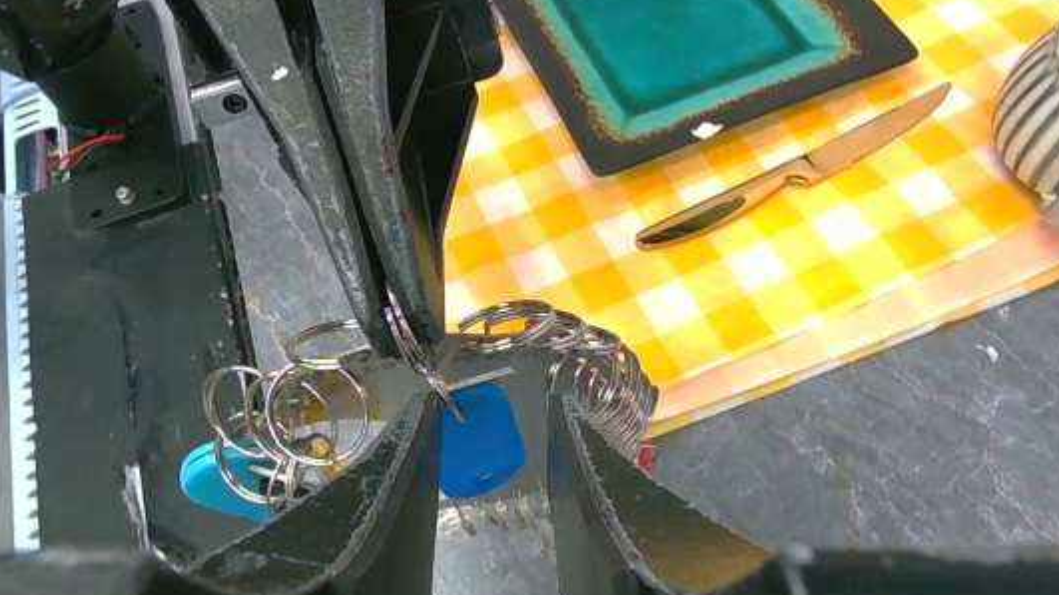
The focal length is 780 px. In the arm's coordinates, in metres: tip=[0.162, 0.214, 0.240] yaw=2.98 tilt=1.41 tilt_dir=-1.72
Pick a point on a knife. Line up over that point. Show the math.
Knife: pixel (860, 140)
Where the gripper would land: (509, 472)
Error right in the picture ≈ 0.187 m
Error up in the picture ≈ 0.248 m
Picture right, in the arm's axes = (cos(yaw), sin(yaw)) = (cos(2.98), sin(2.98)) = (-0.987, 0.161)
Picture up, in the arm's axes = (-sin(yaw), cos(yaw)) = (-0.161, -0.987)
Move = error right × picture right + error up × picture up = 0.187 × (-0.987, 0.161) + 0.248 × (-0.161, -0.987) = (-0.224, -0.215) m
New position = tip + move = (0.162, 0.214) + (-0.224, -0.215) = (-0.062, -0.001) m
Distance to move = √((-0.224)² + (-0.215)²) = 0.310 m
Lined up before the move (within 0.02 m)? 0.310 ≥ 0.02, so no
